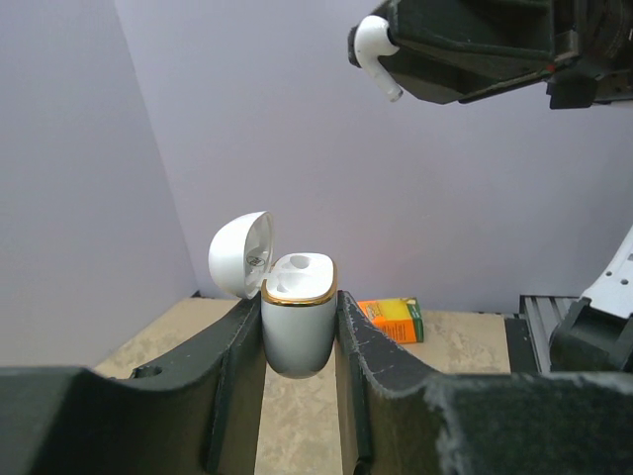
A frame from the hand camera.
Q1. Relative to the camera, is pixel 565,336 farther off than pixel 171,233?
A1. No

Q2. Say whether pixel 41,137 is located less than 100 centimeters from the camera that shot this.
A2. Yes

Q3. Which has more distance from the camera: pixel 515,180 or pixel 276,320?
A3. Pixel 515,180

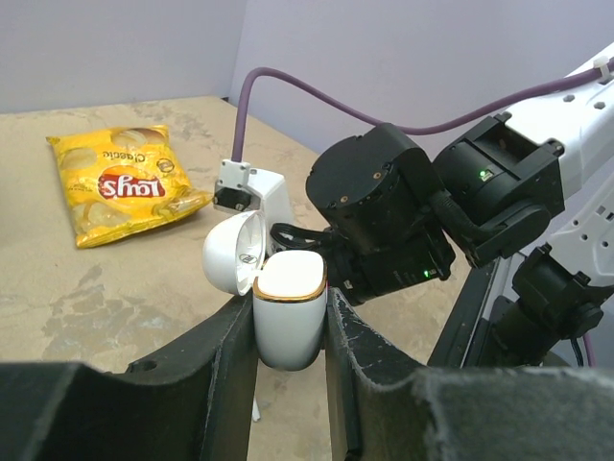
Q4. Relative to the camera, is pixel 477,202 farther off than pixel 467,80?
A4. No

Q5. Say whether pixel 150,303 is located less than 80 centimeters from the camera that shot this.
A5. Yes

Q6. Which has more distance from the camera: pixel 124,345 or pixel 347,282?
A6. Pixel 124,345

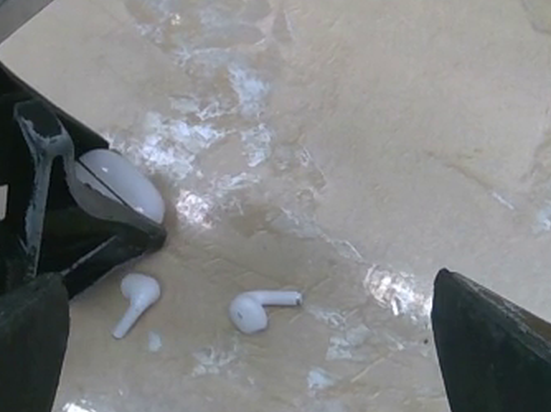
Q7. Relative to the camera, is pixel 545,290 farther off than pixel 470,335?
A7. Yes

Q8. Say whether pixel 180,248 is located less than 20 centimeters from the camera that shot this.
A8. No

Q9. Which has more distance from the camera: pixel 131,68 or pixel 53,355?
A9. Pixel 131,68

